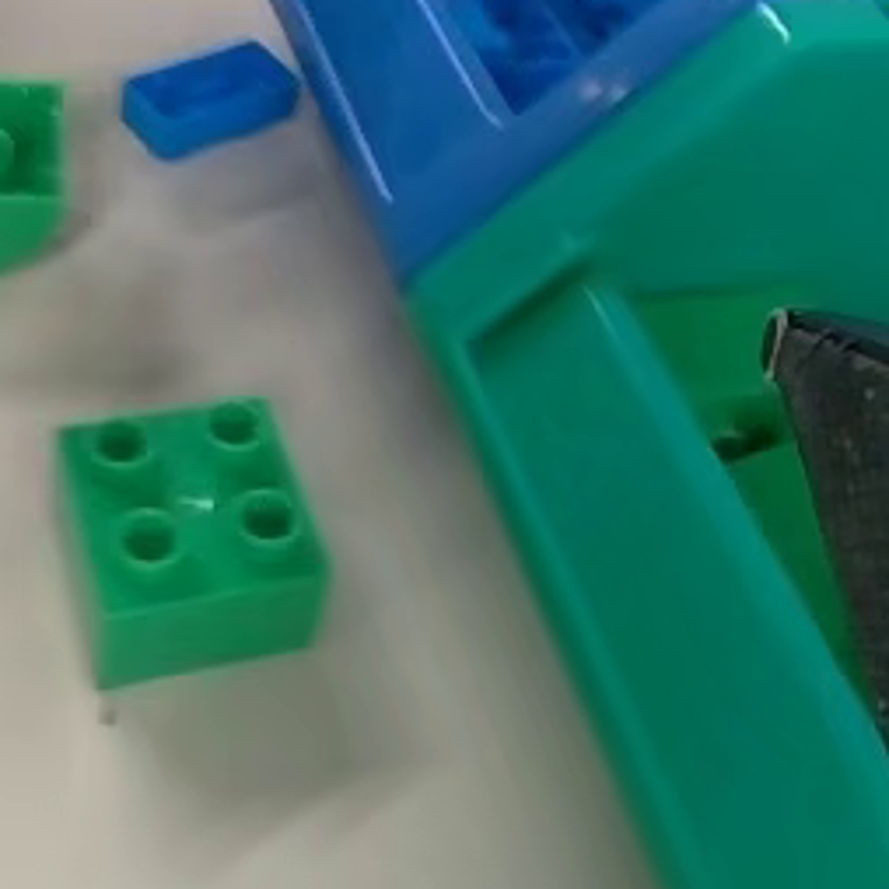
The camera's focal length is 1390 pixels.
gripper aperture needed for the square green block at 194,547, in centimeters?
~3.1 cm.

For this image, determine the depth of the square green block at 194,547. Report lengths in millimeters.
~182 mm.

